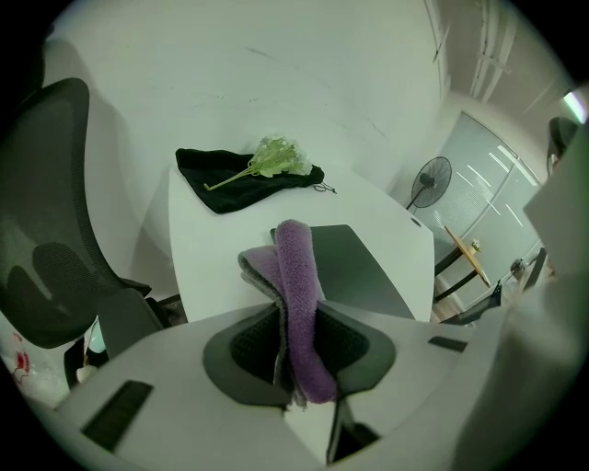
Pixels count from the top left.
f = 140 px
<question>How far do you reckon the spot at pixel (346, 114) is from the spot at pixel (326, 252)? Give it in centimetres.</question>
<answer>About 65.2 cm apart.</answer>
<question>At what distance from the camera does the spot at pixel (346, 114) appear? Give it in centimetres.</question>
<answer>About 47.3 cm from the camera.</answer>
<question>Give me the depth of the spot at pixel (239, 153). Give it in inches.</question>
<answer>It's about 14.6 in away.</answer>
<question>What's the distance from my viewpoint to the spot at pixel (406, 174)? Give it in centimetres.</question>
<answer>152.1 cm, roughly.</answer>
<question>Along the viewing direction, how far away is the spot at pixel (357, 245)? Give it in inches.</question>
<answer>Estimated at 8.7 in.</answer>
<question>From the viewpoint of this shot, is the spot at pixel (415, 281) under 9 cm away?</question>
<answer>no</answer>
